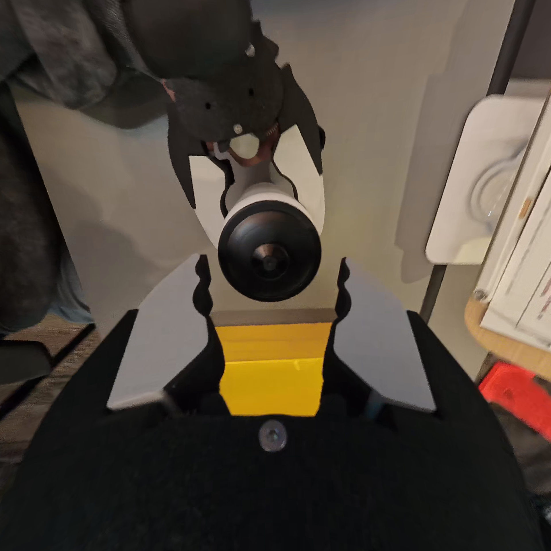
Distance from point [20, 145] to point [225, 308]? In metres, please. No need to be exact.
0.37
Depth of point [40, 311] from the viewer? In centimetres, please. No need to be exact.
42
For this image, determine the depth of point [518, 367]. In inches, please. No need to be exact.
56
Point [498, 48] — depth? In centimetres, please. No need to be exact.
28
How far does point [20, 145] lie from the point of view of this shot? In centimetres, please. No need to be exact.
33
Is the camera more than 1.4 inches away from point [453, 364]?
Yes
